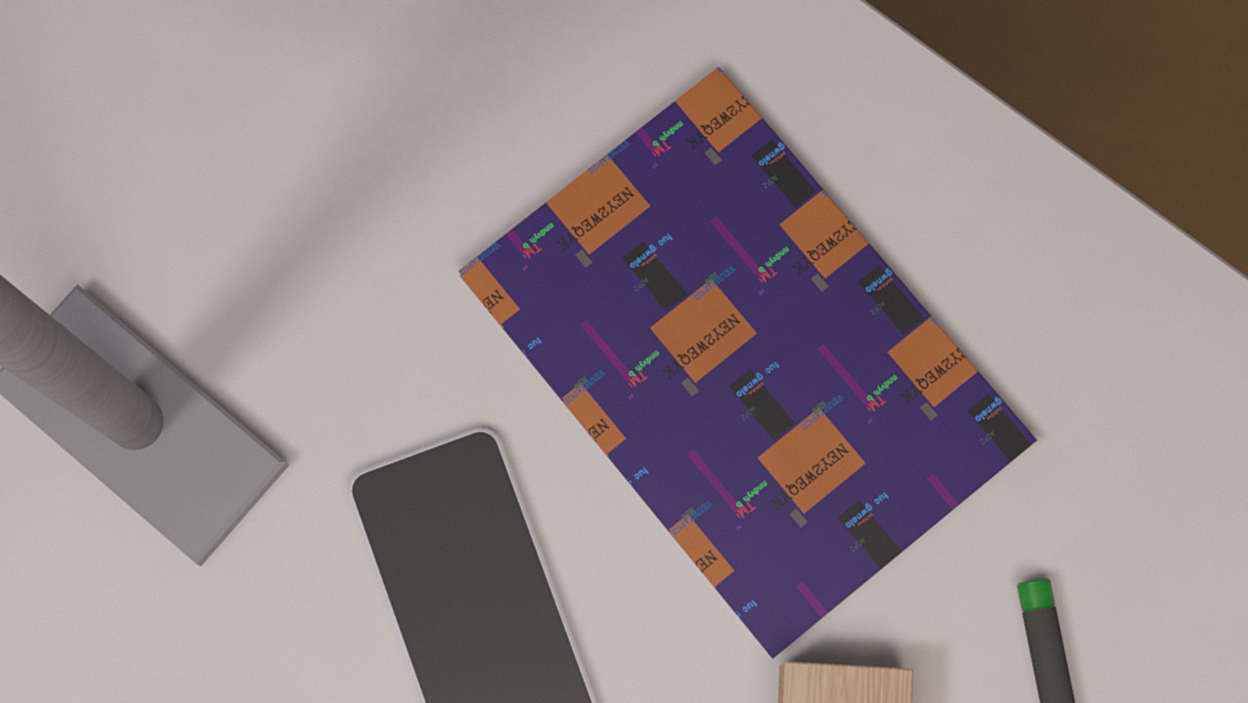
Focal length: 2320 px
how far away is the book at [746, 360] from the camera in this shot
Tell me briefly. 104.9 centimeters.
Does the gap between the lens and the spot at [1028, 566] exceed 60 centimeters? Answer yes or no. Yes.
Say the depth of the spot at [73, 304]. Tell me briefly. That's 105.0 centimeters.
How far is the spot at [801, 314] away from the book at [746, 360]? Tell me briefly. It comes to 3.3 centimeters.
Tell me the distance from the camera to the spot at [252, 476]. Tell me briefly. It's about 103.6 centimeters away.
How far back from the lens is the spot at [801, 314]? Tell me briefly. I'd estimate 105.3 centimeters.
